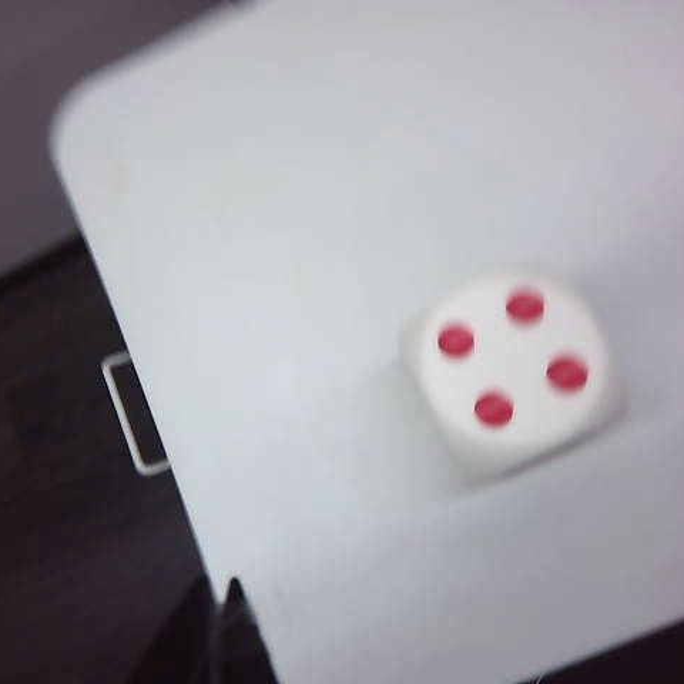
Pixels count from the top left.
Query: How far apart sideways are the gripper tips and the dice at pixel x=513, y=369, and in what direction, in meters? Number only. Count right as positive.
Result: +0.106
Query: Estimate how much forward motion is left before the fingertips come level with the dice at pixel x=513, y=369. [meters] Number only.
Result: 0.168
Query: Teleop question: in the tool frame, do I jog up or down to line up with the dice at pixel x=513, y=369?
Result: down
